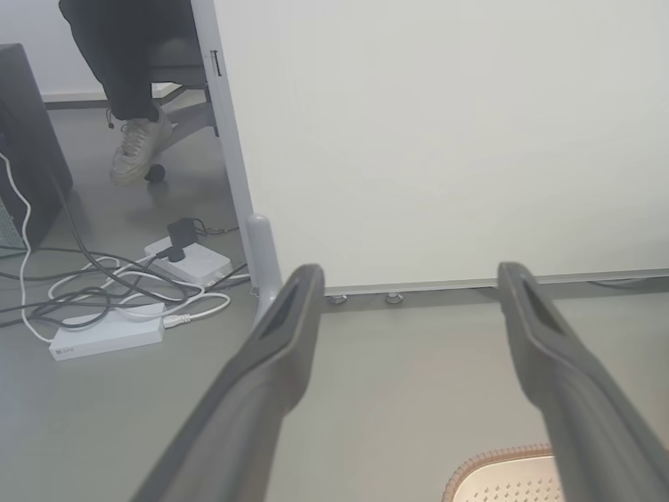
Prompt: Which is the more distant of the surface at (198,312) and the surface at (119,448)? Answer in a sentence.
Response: The surface at (198,312) is the farther one.

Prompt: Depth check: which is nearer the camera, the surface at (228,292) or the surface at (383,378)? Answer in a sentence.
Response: That would be the surface at (383,378).

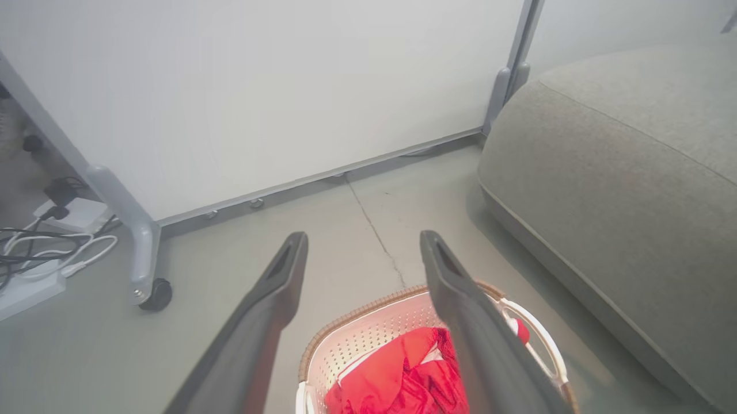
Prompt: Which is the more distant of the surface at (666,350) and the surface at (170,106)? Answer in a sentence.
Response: The surface at (170,106) is the farther one.

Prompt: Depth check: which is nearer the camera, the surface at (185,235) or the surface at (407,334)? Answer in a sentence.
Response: That would be the surface at (407,334).

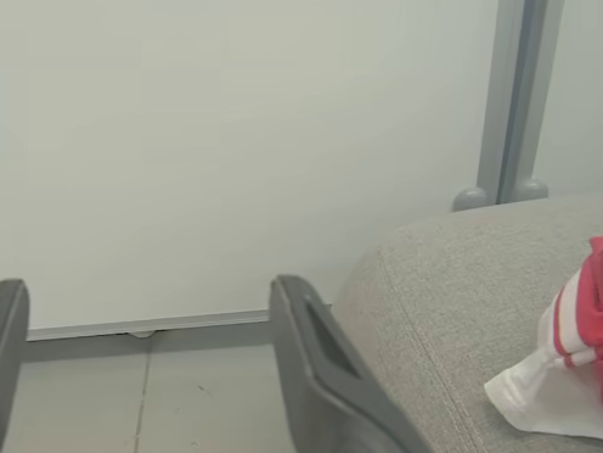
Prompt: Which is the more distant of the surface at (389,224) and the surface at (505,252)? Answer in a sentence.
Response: The surface at (389,224) is the farther one.

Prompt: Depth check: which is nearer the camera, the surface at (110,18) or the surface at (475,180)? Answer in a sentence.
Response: That would be the surface at (110,18).

